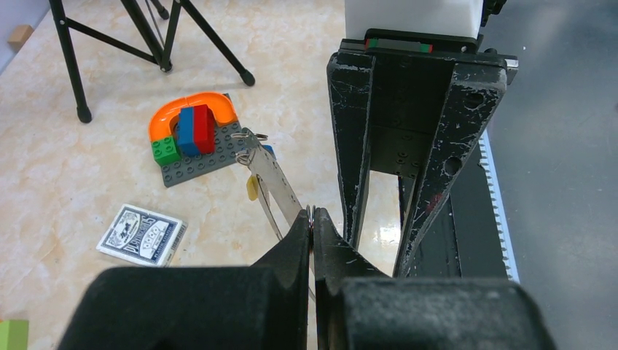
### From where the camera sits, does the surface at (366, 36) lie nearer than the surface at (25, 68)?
Yes

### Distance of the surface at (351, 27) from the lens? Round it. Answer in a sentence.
The estimated depth of the surface at (351, 27) from the camera is 15 centimetres.

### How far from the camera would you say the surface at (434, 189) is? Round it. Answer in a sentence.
Seen from the camera, the surface at (434, 189) lies at a depth of 15 centimetres.

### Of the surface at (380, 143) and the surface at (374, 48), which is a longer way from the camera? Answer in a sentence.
Between the surface at (380, 143) and the surface at (374, 48), the more distant from the lens is the surface at (380, 143).

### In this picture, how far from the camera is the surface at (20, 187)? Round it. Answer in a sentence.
The image puts the surface at (20, 187) at a depth of 45 centimetres.

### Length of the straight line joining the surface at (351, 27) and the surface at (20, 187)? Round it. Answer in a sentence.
The actual distance between the surface at (351, 27) and the surface at (20, 187) is close to 55 centimetres.

